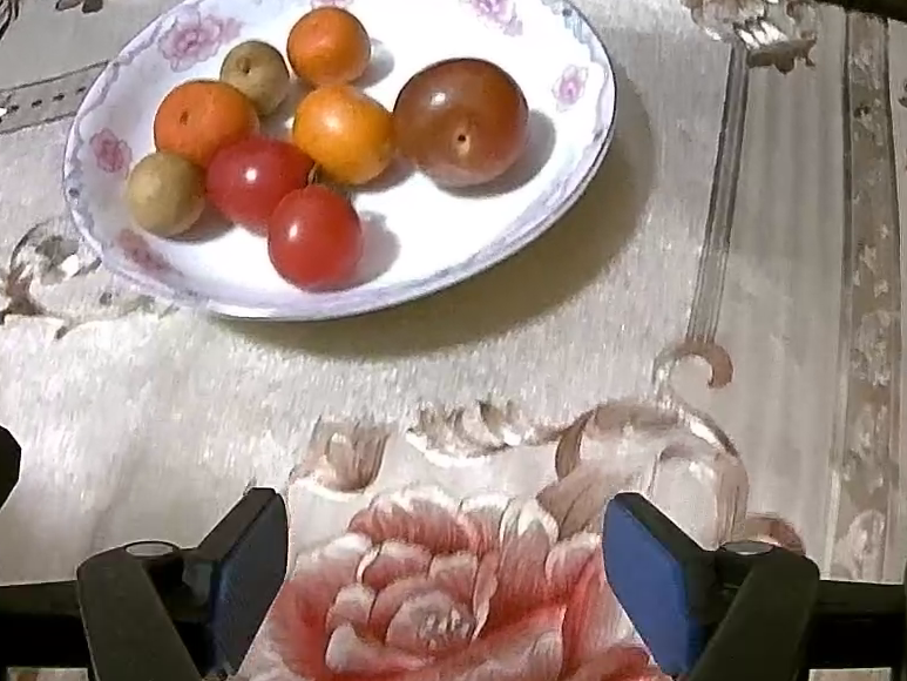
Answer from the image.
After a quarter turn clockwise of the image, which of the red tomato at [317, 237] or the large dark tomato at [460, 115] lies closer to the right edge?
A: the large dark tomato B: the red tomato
A

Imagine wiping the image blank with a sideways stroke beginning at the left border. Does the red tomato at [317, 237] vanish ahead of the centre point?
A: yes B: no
A

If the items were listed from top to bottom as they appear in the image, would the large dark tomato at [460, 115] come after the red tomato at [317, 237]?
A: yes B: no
B

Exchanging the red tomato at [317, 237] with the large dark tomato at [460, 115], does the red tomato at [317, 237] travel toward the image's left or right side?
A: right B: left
A

